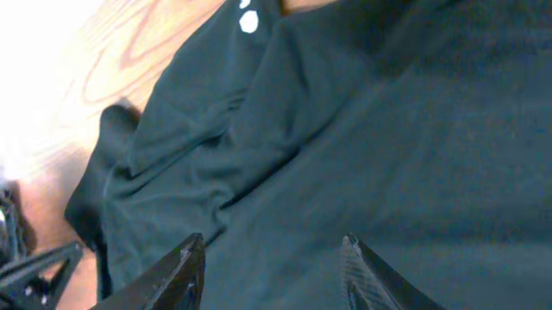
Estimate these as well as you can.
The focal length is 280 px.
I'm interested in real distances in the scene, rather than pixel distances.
Between pixel column 491, row 127 and pixel column 247, row 64, the distance is 8.6 inches.
The z-distance from the camera to pixel column 316, row 87 is 10.2 inches.
Pixel column 459, row 170 appears at a camera distance of 8.3 inches.
